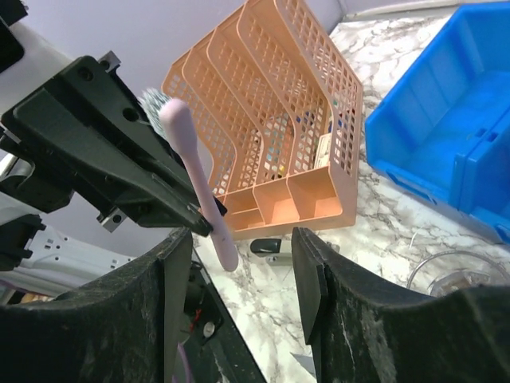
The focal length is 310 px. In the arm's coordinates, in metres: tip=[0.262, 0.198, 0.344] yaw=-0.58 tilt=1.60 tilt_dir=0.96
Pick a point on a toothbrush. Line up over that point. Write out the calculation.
Toothbrush: pixel (176, 119)
Where the gripper would land: (446, 360)
Gap right in the image ≈ 0.029 m, after correcting for the viewing angle (in raw pixels, the point is left of the landing spot)
Gap up in the image ≈ -0.002 m
Image right, in the arm's axes = (cos(yaw), sin(yaw)) = (cos(-0.58), sin(-0.58)) = (0.836, -0.548)
Image up, in the arm's axes = (-sin(yaw), cos(yaw)) = (0.548, 0.836)
Move = gap right × image right + gap up × image up = 0.029 × (0.836, -0.548) + (-0.002) × (0.548, 0.836) = (0.023, -0.018) m
Goal = tip + move = (0.262, 0.198) + (0.023, -0.018) = (0.285, 0.180) m
Length of the move = √(0.023² + (-0.018)²) = 0.029 m
Already lined up (within 0.02 m)? 0.029 ≥ 0.02, so no
